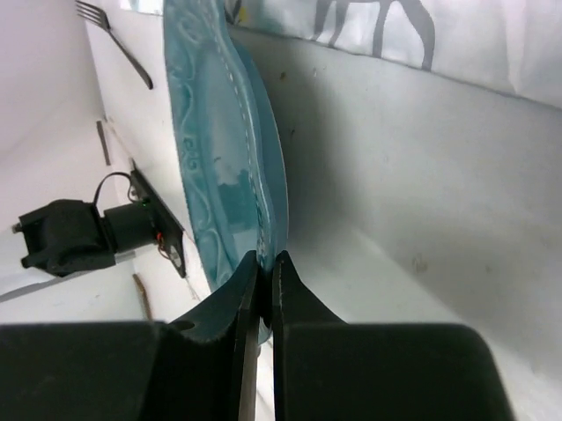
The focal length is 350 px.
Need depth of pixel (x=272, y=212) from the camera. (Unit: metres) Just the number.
0.128

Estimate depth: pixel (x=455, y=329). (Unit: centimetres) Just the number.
3.3

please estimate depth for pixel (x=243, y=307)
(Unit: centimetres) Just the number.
8.6

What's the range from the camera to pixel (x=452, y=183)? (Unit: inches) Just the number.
4.4

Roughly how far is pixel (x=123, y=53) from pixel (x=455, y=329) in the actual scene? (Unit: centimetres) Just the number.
44.0

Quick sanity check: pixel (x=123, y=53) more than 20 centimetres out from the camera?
yep

